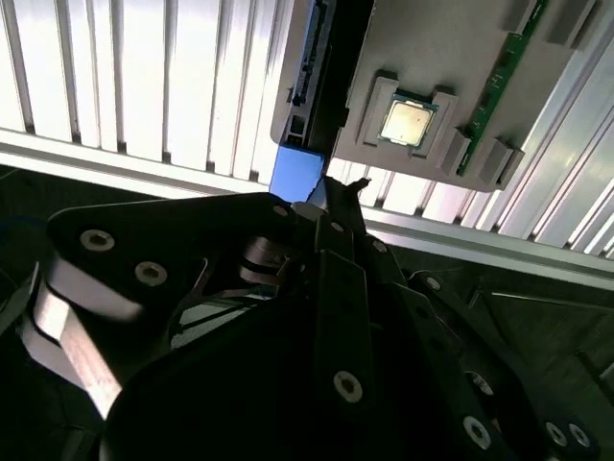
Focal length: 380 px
Calculate the distance from the surface at (122, 103) to the surface at (436, 224).
[a] 32.8 in
[b] 19.7 in
[c] 54.5 in
[d] 11.9 in
Answer: [d] 11.9 in
Would you say the surface at (484, 298) lies more than 20 in from where the camera is?
[a] Yes
[b] No
Answer: [a] Yes
Say which is more distant from the camera: the surface at (49, 211) or the surface at (436, 224).
[a] the surface at (436, 224)
[b] the surface at (49, 211)
Answer: [b] the surface at (49, 211)
How far off is the surface at (122, 103) from whoever took this picture?
[a] 7.9 in
[b] 12.4 in
Answer: [b] 12.4 in
What is the distance between the camera and the surface at (397, 211)?
[a] 6.6 in
[b] 14.3 in
[c] 30.8 in
[d] 66.3 in
Answer: [b] 14.3 in
Estimate how far from the lens the surface at (258, 230) is.
[a] 6.8 in
[b] 4.1 in
[c] 2.4 in
Answer: [b] 4.1 in
